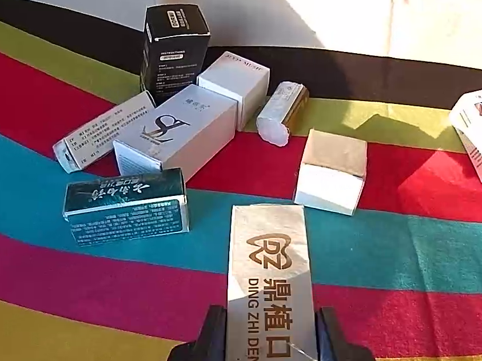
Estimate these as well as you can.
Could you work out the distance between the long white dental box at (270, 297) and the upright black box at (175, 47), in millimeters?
Roughly 174 millimeters.
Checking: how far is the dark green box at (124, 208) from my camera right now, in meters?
About 0.175 meters.
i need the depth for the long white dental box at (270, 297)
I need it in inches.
That's 4.6 inches.
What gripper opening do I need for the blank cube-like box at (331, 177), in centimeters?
Looks like 4.0 centimeters.
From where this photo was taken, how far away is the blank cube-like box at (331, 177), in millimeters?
The blank cube-like box at (331, 177) sits about 207 millimeters away.
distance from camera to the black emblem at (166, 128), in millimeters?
The camera is 210 millimeters from the black emblem at (166, 128).
